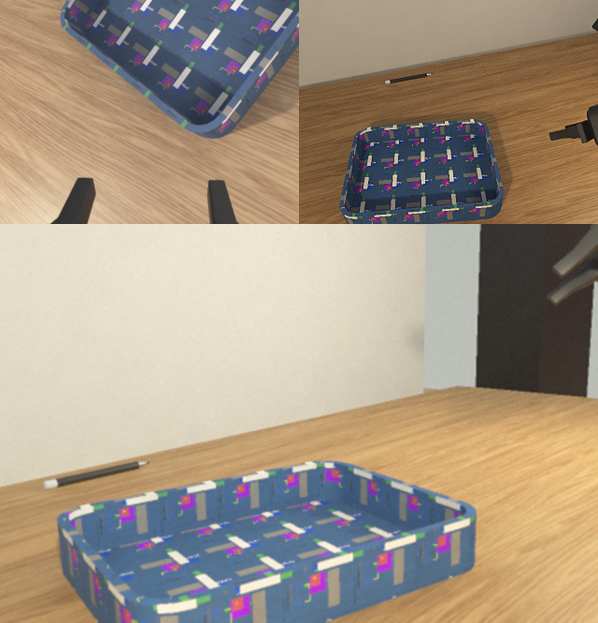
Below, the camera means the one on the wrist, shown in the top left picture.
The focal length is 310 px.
State whether the tray appears left or right of the gripper.
(A) left
(B) right
Answer: (B) right
Advance the TCP 0.2 m along its approach direction: would it remain short of the tray?
(A) Yes
(B) No
Answer: (A) Yes
